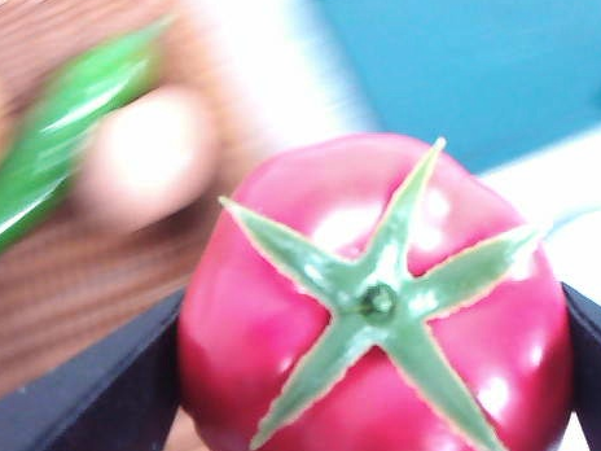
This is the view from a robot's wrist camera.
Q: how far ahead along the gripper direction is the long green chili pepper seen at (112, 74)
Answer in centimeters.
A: Around 17.0 cm forward.
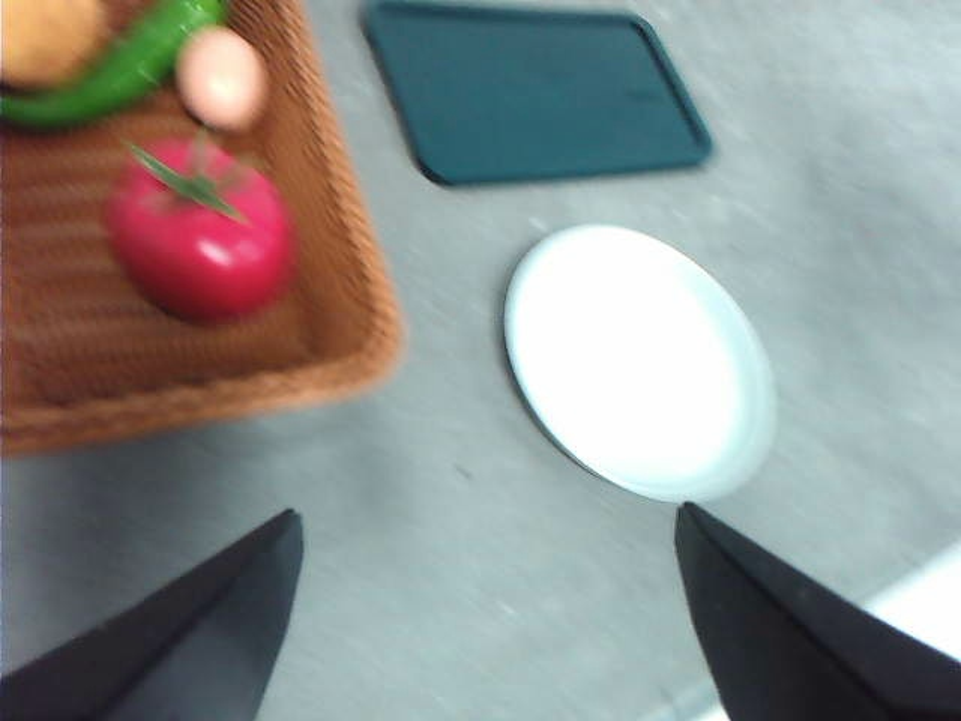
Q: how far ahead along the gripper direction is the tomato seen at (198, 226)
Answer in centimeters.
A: Around 19.3 cm forward.
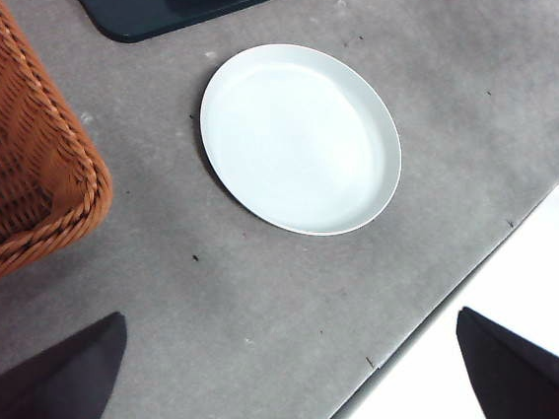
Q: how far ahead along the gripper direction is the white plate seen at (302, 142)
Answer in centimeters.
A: Around 29.7 cm forward.
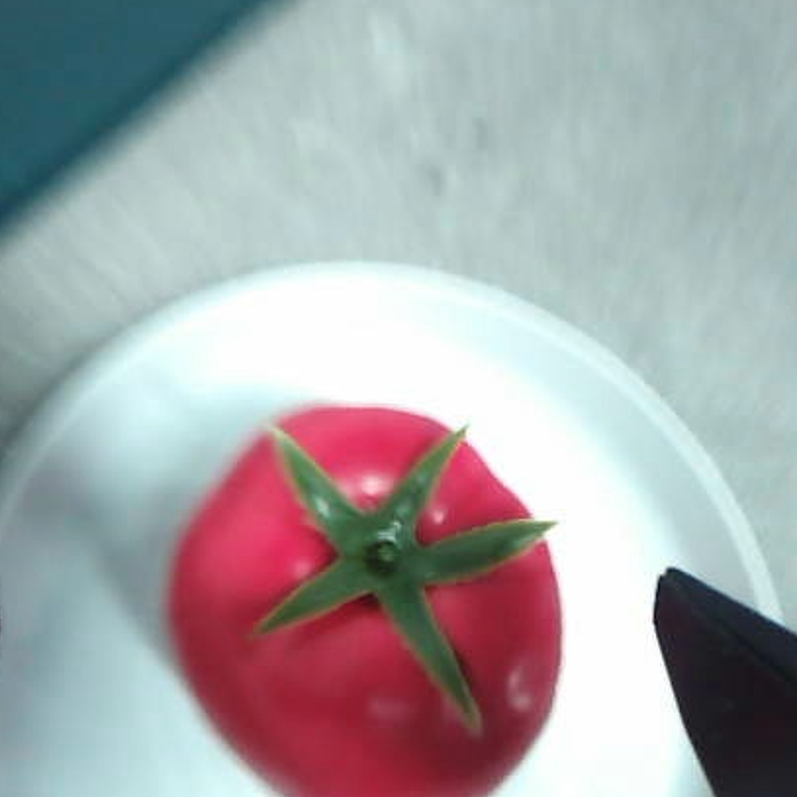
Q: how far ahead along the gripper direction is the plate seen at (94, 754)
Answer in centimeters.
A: Around 5.0 cm forward.
